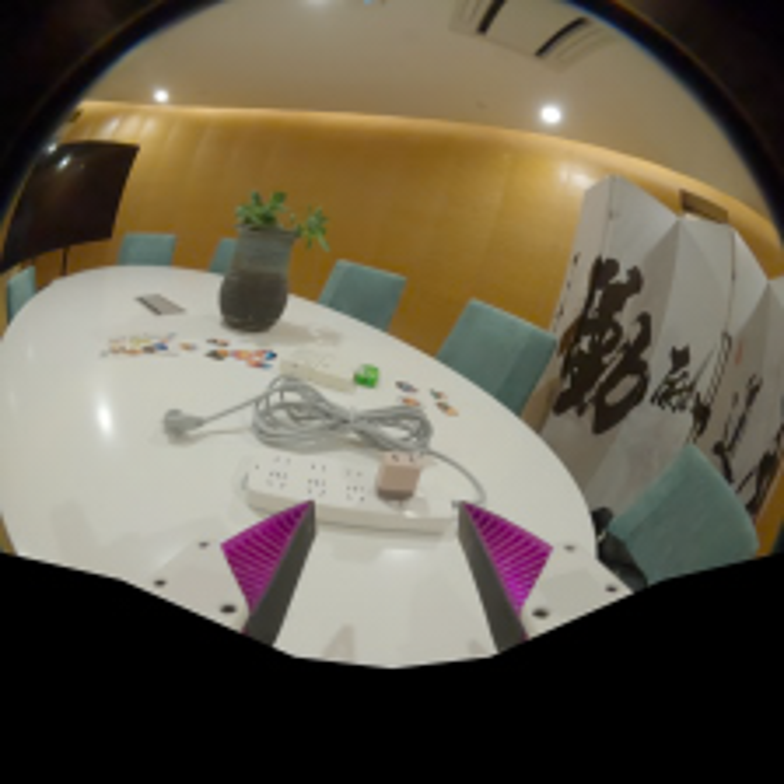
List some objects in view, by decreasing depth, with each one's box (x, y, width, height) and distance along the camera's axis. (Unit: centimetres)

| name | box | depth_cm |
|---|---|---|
| teal chair | [210, 238, 28, 35] | 169.6 |
| teal chair | [318, 259, 88, 70] | 162.9 |
| teal chair | [438, 301, 118, 112] | 117.4 |
| dark vase | [220, 228, 78, 104] | 68.6 |
| small green object | [354, 364, 24, 24] | 66.9 |
| green plant | [234, 192, 95, 60] | 60.3 |
| white power strip | [280, 350, 77, 42] | 59.9 |
| white power strip | [245, 448, 210, 84] | 31.9 |
| beige plug adapter | [374, 452, 50, 48] | 30.8 |

